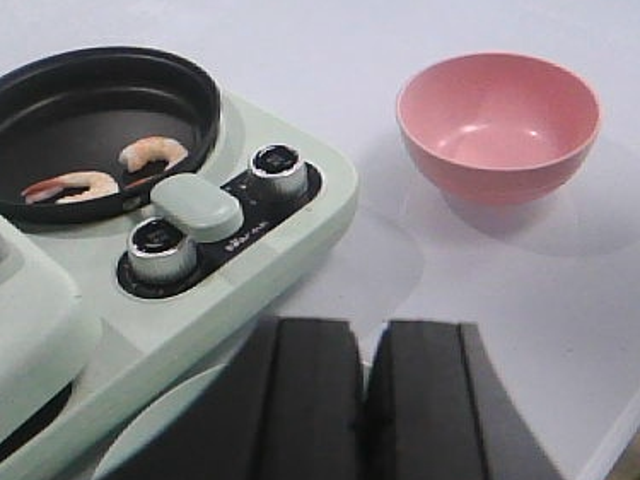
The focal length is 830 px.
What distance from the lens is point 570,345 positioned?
18.61 inches

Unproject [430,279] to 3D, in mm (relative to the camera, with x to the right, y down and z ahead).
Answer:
(69, 24, 518)

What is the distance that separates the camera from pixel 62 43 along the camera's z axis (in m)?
0.76

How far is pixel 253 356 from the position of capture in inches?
4.08

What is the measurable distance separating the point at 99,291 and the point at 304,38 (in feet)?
1.21

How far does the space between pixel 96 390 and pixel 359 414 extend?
332mm

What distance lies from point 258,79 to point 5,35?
254 millimetres

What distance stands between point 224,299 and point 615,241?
25.5 cm

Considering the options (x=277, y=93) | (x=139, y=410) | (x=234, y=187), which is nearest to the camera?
(x=139, y=410)

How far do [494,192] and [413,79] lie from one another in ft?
0.32

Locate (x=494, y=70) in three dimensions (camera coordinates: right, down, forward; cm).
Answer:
(12.6, -12.2, 59.3)

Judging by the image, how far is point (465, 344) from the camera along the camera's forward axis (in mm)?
107

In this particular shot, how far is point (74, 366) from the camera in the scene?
383 mm

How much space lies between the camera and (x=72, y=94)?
1.939 feet

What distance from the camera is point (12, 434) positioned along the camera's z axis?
38.9 cm

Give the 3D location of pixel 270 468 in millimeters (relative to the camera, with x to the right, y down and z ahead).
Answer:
(-5, 22, 84)

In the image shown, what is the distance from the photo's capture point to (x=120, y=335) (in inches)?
16.81

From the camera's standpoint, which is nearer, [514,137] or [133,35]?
[514,137]

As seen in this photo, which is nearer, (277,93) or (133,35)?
(277,93)

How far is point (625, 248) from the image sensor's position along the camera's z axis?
524 mm

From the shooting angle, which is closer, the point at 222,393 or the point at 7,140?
the point at 222,393

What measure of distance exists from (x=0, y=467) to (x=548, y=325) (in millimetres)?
293

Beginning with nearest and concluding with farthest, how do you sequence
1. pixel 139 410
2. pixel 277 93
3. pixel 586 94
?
1. pixel 139 410
2. pixel 586 94
3. pixel 277 93
